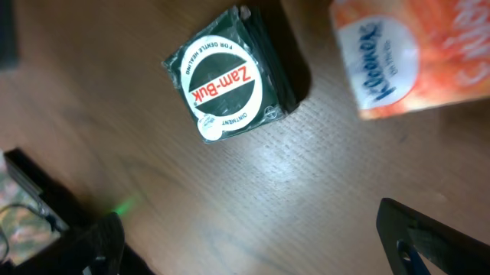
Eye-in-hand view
- How far sideways must you move the gripper to be aligned with the orange-and-white soft packet seen at (414, 42)?
- 6.3 cm to the right, more or less.
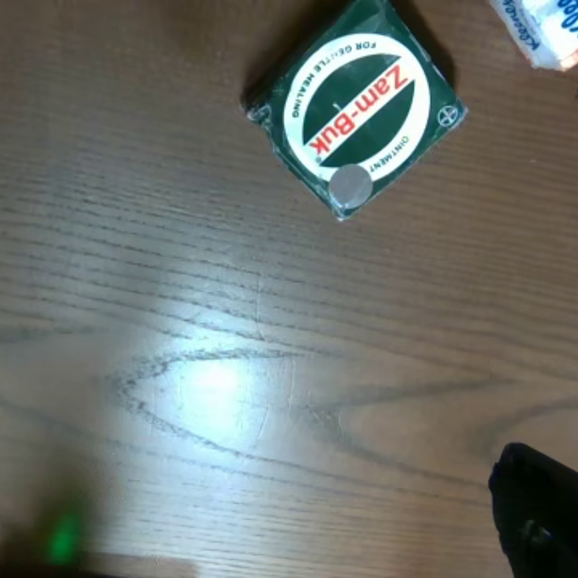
- How far sideways must you move the gripper to be aligned with the green Zam-Buk tin seen at (355, 111)?
- 4.5 cm to the right, more or less.
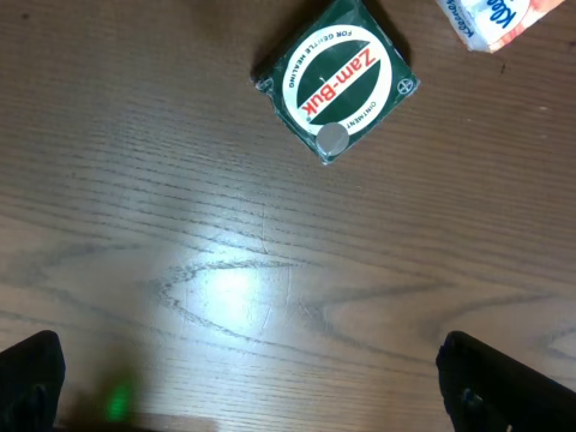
- How far sideways must you move the gripper to be aligned with the green Zam-Buk tin seen at (339, 79)?
- 4.6 cm to the right, more or less.
